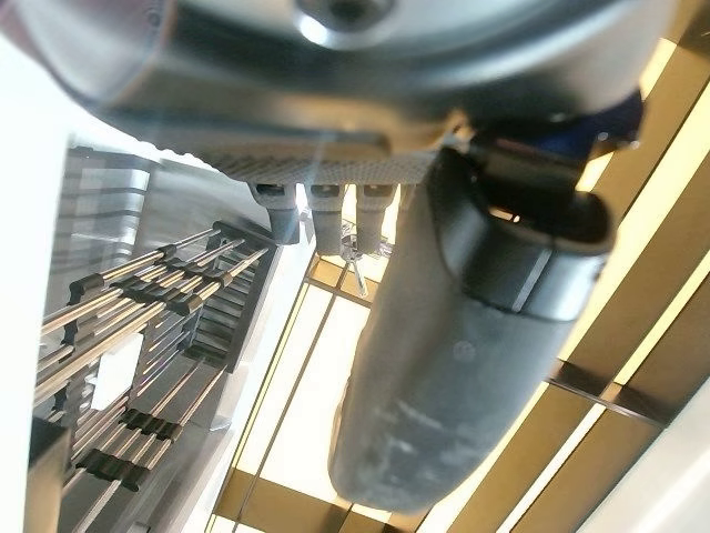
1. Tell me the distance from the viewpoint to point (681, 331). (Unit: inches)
about 27.6 inches
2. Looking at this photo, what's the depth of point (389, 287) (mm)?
about 62 millimetres
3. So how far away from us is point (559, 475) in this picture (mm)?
about 819 millimetres
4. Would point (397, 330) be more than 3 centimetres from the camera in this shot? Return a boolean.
true
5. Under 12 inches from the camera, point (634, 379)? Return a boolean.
false
